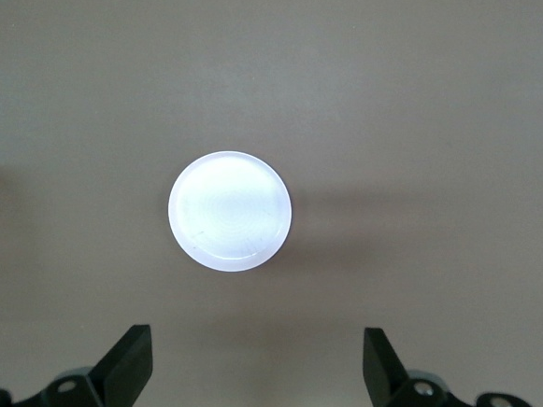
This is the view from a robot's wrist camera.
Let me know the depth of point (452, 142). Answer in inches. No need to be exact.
I'd estimate 21 in.
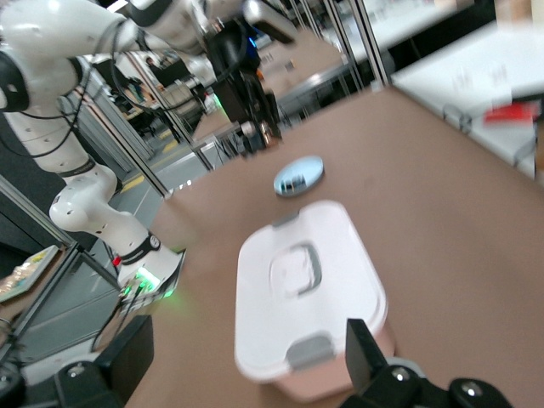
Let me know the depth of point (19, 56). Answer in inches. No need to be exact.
I'd estimate 24 in.
